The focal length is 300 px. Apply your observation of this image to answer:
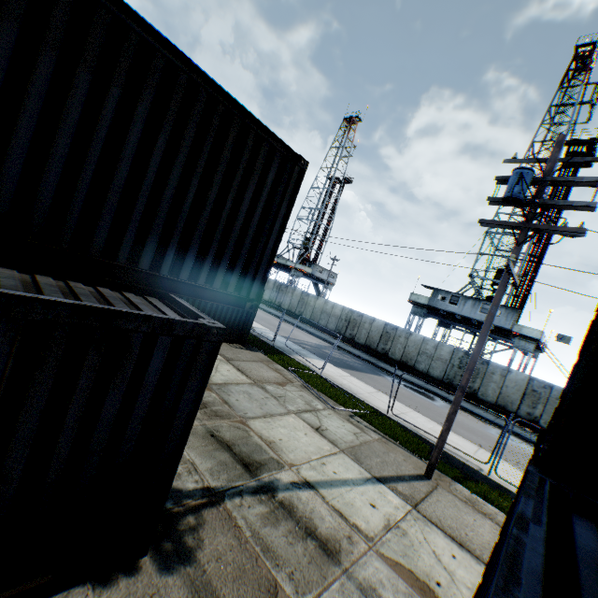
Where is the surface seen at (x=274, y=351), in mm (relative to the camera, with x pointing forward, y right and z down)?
(16250, -1346, 2869)

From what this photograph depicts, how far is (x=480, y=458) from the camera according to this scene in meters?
11.4

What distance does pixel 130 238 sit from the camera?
12.9ft

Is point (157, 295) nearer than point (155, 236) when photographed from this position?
No

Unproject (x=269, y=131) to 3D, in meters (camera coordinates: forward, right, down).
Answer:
(4.90, -0.48, -2.75)

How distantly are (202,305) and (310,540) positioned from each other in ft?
32.7

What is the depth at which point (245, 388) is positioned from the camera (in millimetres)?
9891

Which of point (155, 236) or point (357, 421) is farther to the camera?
point (357, 421)

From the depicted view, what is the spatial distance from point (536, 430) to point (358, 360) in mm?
12200

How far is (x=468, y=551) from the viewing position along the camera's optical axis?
5906mm

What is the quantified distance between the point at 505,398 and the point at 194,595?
23617 millimetres

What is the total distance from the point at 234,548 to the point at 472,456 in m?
9.85

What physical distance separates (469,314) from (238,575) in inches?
1091

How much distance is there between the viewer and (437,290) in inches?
1127

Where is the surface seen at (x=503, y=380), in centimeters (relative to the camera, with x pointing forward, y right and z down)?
(2112, 1442, 578)

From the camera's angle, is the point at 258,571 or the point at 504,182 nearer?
the point at 258,571

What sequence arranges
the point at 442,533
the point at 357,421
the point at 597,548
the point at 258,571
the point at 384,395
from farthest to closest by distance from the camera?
the point at 384,395 → the point at 357,421 → the point at 442,533 → the point at 258,571 → the point at 597,548

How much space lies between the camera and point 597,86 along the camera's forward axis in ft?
93.9

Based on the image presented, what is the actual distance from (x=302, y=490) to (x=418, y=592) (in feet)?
7.65

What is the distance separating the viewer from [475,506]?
7.69 m

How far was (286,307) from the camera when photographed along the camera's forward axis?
35969 millimetres

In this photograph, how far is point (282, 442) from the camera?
24.3 ft

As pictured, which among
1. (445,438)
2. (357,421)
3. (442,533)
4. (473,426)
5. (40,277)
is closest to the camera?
(40,277)
